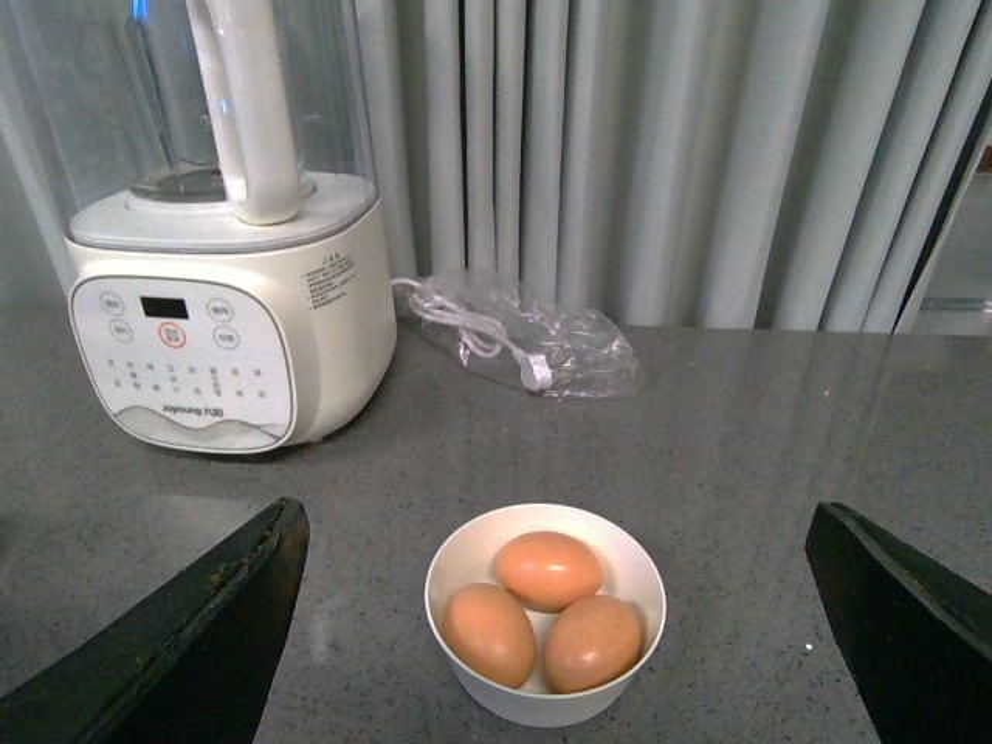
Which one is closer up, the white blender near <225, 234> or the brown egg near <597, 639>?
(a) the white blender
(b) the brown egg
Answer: (b)
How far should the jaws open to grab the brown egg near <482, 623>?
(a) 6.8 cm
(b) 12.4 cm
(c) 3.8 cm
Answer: (c)
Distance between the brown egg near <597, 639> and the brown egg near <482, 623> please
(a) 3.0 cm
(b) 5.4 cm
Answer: (b)
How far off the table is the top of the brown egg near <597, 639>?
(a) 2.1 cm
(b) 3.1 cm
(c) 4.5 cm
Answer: (c)
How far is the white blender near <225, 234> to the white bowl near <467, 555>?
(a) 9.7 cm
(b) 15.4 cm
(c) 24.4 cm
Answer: (c)
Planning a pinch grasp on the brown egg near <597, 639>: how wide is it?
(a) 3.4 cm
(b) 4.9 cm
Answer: (b)
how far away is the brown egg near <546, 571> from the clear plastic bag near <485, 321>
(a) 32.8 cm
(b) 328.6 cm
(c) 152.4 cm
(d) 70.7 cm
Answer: (a)
